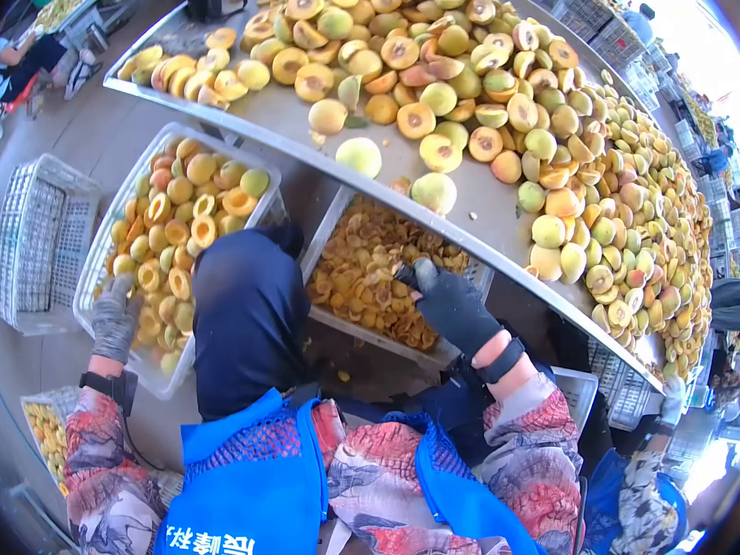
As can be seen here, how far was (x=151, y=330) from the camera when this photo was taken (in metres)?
0.467

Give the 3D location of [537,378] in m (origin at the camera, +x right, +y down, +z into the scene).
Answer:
(0.204, 0.125, 0.288)

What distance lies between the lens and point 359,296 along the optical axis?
541 millimetres

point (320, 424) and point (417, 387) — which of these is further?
point (417, 387)

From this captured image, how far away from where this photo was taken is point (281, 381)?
0.347m

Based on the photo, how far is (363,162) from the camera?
0.367 m

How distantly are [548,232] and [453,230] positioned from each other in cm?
18.9

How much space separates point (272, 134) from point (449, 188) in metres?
0.259

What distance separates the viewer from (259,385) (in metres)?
0.323

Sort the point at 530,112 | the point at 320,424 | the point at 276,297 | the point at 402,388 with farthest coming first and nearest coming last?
the point at 402,388 → the point at 530,112 → the point at 276,297 → the point at 320,424

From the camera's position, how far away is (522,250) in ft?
1.410

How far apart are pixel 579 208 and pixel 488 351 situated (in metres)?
0.322

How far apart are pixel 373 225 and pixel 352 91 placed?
1.003 ft

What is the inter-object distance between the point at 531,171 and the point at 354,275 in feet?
1.240

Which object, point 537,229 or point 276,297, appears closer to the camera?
point 276,297

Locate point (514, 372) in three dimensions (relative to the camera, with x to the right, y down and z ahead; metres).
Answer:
(0.173, 0.114, 0.295)

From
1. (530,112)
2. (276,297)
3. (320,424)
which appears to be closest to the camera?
(320,424)

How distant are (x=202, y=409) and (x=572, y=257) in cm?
62.8

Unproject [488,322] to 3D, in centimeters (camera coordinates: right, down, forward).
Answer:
(14.5, 5.6, 32.5)

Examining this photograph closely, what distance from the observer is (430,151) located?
377mm

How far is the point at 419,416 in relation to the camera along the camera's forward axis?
31.8 cm

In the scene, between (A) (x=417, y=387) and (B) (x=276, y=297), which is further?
(A) (x=417, y=387)

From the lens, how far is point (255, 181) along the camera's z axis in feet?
1.590
